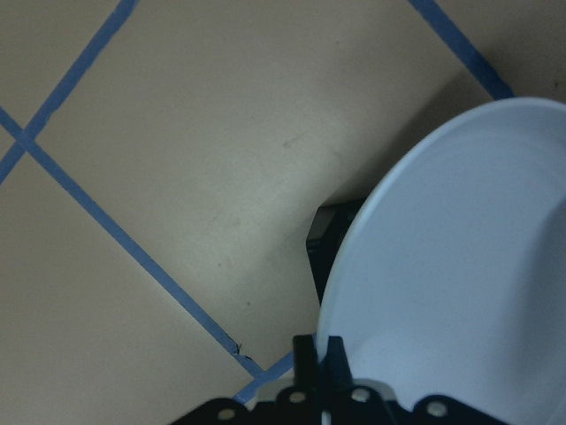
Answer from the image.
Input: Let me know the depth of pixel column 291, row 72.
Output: approximately 23.9 centimeters
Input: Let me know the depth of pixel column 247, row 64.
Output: approximately 24.2 centimeters
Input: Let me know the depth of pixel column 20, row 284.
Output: approximately 30.1 centimeters
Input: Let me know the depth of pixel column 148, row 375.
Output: approximately 30.3 centimeters
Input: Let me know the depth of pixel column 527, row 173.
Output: approximately 21.3 centimeters
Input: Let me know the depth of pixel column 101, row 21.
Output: approximately 24.9 centimeters
